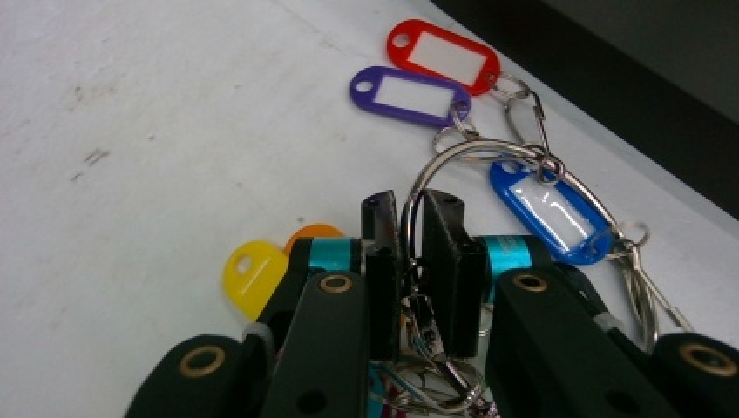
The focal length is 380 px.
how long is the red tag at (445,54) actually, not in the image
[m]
Roughly 0.048 m.
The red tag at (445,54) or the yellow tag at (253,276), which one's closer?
The yellow tag.
